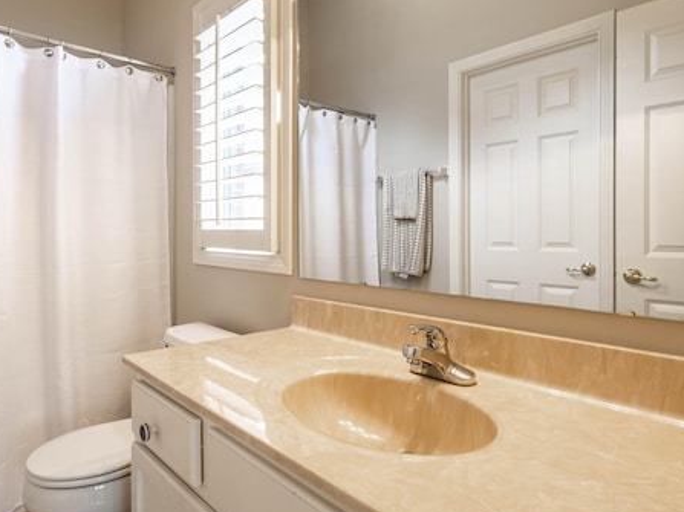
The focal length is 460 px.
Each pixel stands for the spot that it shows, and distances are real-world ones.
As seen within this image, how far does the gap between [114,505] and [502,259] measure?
1294mm

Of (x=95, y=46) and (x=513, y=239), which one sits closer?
(x=513, y=239)

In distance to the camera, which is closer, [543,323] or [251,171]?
[543,323]

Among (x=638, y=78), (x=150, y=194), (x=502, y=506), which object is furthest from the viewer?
(x=150, y=194)

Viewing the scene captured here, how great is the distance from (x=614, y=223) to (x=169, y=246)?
1.84m

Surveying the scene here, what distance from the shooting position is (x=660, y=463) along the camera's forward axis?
2.08 feet

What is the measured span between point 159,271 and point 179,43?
1.05m

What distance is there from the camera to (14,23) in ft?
7.15

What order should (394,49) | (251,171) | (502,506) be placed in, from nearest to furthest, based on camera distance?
(502,506), (394,49), (251,171)

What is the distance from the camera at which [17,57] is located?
5.59 feet

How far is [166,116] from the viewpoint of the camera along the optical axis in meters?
2.11

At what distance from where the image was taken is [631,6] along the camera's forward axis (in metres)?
0.82

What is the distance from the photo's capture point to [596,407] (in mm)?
832

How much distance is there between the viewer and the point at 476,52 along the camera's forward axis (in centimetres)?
102

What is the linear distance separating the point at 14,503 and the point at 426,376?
179 cm

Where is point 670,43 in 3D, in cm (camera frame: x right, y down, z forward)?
(54, -35, 78)

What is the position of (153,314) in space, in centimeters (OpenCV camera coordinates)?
(-86, 27, 208)

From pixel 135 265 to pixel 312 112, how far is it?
114 centimetres

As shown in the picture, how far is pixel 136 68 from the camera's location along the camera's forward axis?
201cm

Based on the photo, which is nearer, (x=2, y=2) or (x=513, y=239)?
(x=513, y=239)

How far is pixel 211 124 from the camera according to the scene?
1837 mm

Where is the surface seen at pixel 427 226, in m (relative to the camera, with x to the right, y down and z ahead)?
(0.21, -0.07, 1.13)

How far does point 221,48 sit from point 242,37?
0.14 m
